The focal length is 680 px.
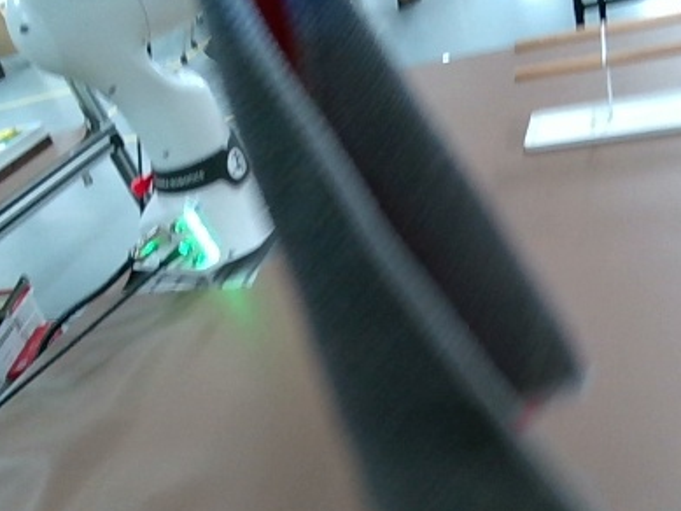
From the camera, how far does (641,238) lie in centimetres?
70.0

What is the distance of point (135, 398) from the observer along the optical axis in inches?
30.05

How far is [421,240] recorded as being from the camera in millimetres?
225

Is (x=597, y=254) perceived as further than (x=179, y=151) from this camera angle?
No

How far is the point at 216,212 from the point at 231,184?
0.141ft

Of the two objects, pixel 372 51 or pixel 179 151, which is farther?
pixel 179 151

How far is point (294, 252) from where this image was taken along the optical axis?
0.733 ft

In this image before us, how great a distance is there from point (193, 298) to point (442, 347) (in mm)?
728

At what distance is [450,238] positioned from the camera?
22.6 cm

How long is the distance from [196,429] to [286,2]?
0.54 metres

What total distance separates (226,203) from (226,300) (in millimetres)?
138

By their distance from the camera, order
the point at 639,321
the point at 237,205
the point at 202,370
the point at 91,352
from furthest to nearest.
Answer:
the point at 237,205, the point at 91,352, the point at 202,370, the point at 639,321

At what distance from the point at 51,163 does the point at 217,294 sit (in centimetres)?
102.2

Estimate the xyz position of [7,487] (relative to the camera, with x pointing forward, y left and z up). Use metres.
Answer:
(0.706, 0.339, -0.238)

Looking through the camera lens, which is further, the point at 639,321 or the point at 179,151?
the point at 179,151

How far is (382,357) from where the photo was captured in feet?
0.73

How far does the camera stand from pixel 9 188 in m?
1.66

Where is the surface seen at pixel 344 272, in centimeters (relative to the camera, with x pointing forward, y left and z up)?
(22.0, -0.1, -0.6)

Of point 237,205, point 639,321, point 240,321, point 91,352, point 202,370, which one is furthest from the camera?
point 237,205

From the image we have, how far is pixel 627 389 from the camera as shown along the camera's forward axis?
534 millimetres

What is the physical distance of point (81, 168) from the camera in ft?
5.71

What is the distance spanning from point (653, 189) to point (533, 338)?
24.73 inches

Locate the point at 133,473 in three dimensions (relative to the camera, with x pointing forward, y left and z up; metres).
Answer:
(0.658, 0.198, -0.211)
